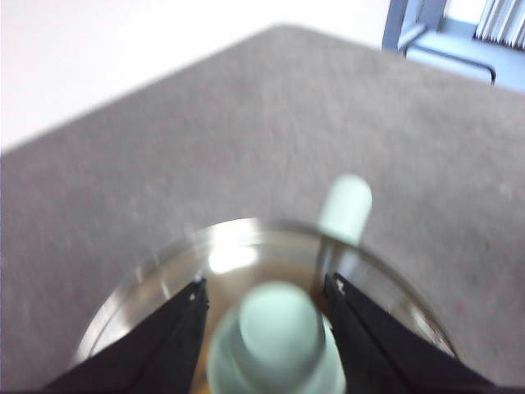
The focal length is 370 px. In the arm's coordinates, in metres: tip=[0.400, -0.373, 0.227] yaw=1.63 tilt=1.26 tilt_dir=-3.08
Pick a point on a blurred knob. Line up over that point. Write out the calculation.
Blurred knob: pixel (275, 336)
Spot straight below the gripper: (271, 295)
Gap right in the image: about 0.001 m
Gap up in the image: about -0.013 m
Image right, in the arm's axes = (cos(yaw), sin(yaw)) = (cos(1.63), sin(1.63)) = (-0.059, 0.998)
Image up, in the arm's axes = (-sin(yaw), cos(yaw)) = (-0.998, -0.059)
Move = gap right * image right + gap up * image up = 0.001 * (-0.059, 0.998) + (-0.013) * (-0.998, -0.059) = (0.013, 0.002) m
Target = tip + move = (0.400, -0.373) + (0.013, 0.002) = (0.413, -0.371) m
Distance to move = sqrt(0.013^2 + 0.002^2) = 0.013 m
Lined up before moving (within 0.02 m)? 0.013 < 0.02, so yes
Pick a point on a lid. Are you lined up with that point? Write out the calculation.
Lid: pixel (165, 272)
Spot straight below the gripper: (271, 295)
Gap right in the image: about -0.053 m
Gap up in the image: about 0.045 m
Image right, in the arm's axes = (cos(yaw), sin(yaw)) = (cos(1.63), sin(1.63)) = (-0.059, 0.998)
Image up, in the arm's axes = (-sin(yaw), cos(yaw)) = (-0.998, -0.059)
Move = gap right * image right + gap up * image up = -0.053 * (-0.059, 0.998) + 0.045 * (-0.998, -0.059) = (-0.042, -0.056) m
Target = tip + move = (0.400, -0.373) + (-0.042, -0.056) = (0.358, -0.429) m
Distance to move = sqrt((-0.042)^2 + (-0.056)^2) = 0.070 m
Lined up (within 0.02 m)? 0.070 >= 0.02, so no
